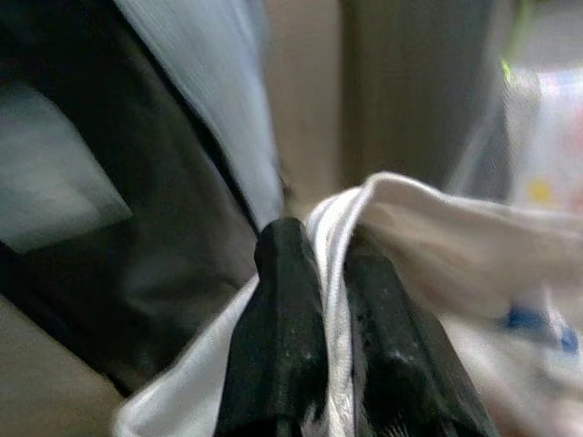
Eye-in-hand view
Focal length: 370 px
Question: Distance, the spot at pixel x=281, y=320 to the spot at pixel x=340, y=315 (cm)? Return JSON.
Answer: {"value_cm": 1.7}

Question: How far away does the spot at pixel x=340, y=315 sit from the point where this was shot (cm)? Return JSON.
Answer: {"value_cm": 7.3}

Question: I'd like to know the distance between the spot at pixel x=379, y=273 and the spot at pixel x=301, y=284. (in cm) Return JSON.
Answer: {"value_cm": 1.6}

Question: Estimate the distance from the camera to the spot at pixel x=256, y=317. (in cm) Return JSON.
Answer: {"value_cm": 6.4}

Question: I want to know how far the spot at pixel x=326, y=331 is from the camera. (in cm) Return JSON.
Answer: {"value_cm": 7.1}

